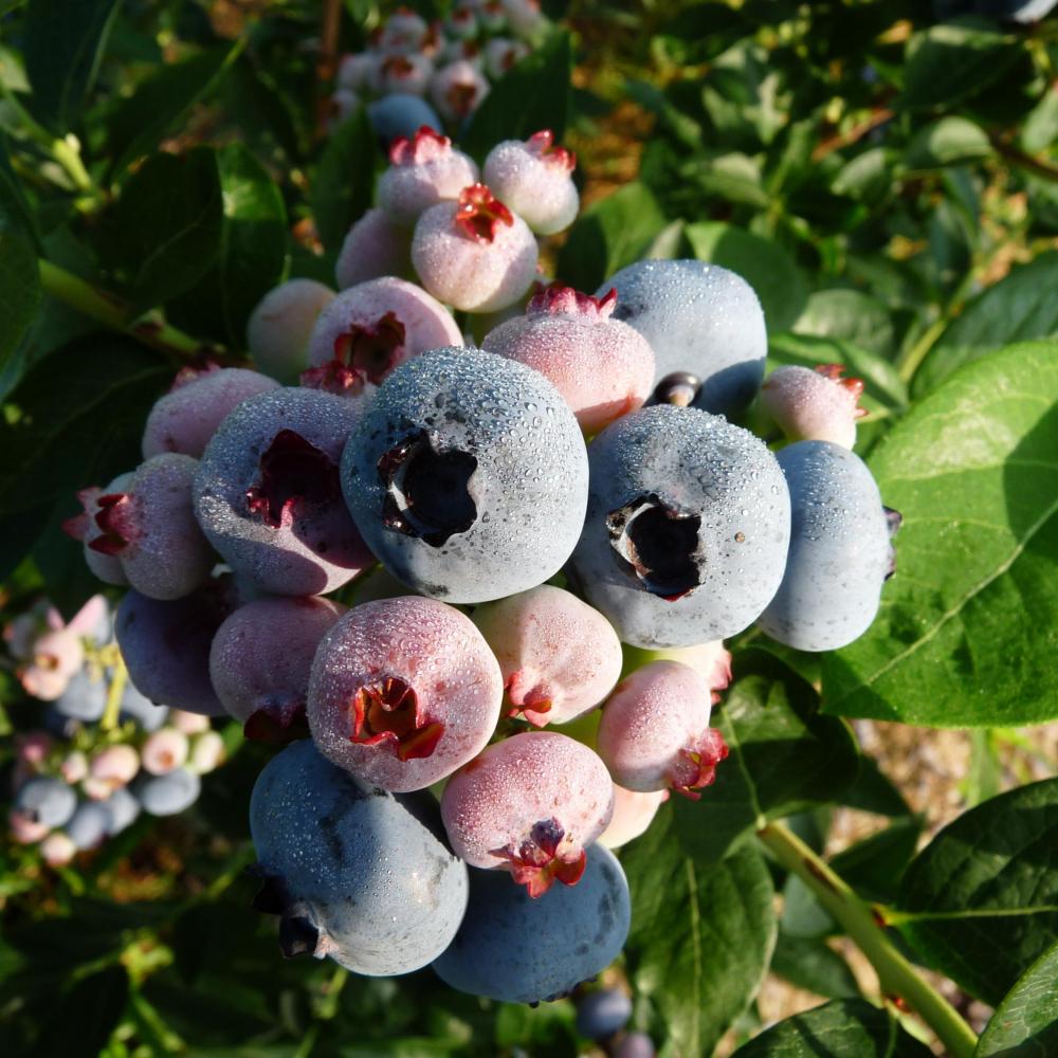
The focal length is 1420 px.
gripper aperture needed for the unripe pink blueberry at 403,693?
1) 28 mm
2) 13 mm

2

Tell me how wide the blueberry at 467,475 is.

16 mm.

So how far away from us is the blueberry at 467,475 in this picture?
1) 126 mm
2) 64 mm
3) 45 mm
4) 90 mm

4

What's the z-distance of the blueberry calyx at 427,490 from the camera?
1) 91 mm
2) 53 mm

1

